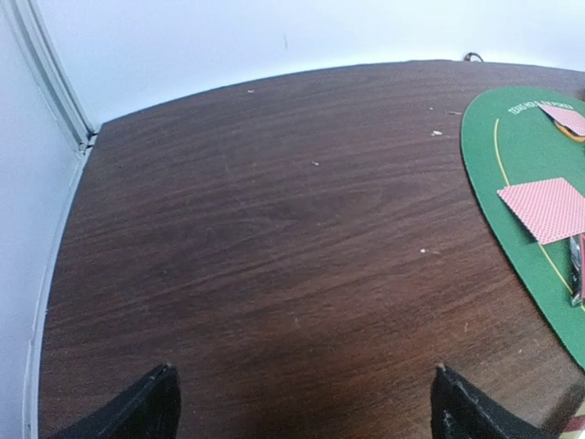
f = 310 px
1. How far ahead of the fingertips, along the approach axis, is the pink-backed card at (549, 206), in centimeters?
12.3 centimeters
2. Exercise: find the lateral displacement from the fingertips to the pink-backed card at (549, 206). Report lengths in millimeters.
200 millimeters right
